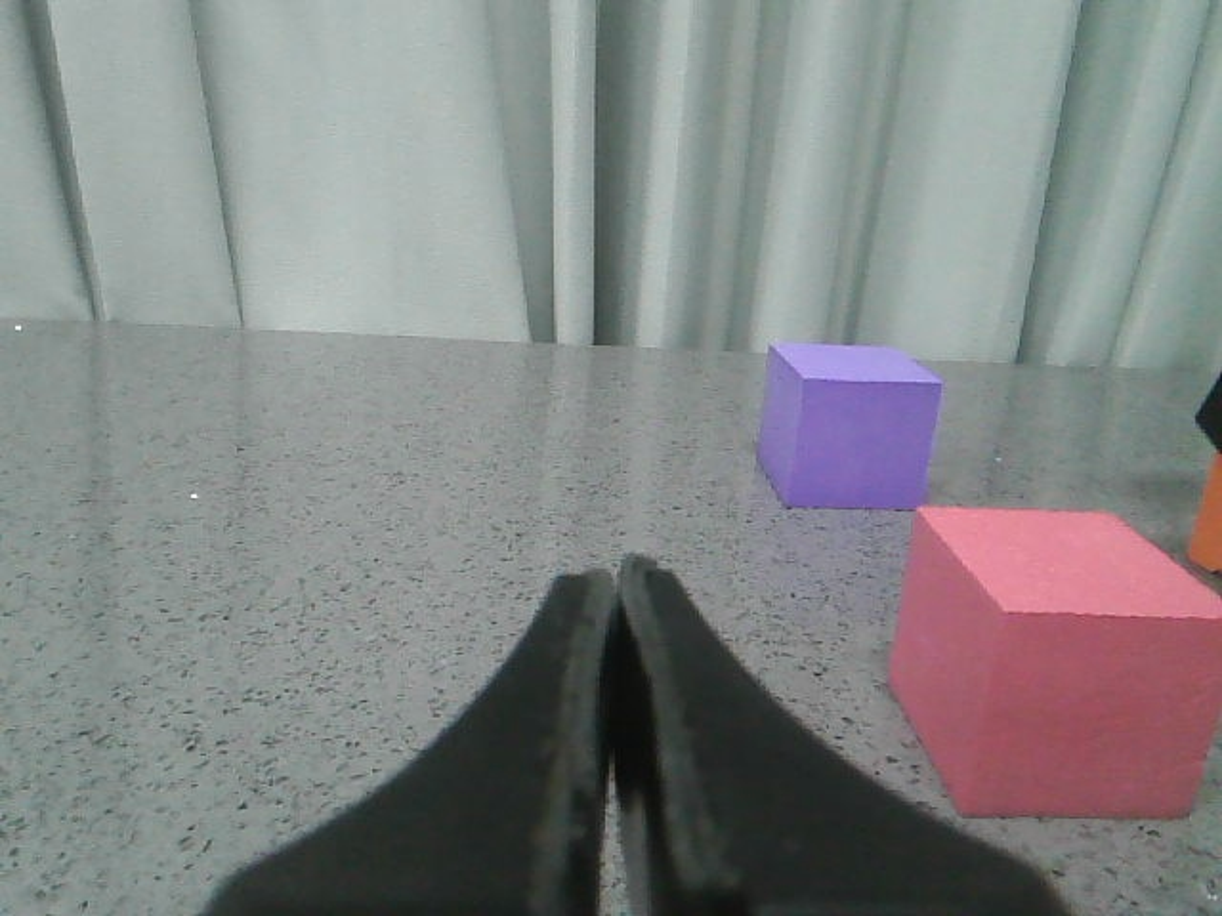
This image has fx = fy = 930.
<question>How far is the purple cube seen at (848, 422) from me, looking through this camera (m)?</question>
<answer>0.401 m</answer>
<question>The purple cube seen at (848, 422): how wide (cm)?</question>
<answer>8.1 cm</answer>
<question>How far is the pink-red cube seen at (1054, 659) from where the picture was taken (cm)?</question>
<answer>22.3 cm</answer>
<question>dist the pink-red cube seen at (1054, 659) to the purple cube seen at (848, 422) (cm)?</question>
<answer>18.6 cm</answer>
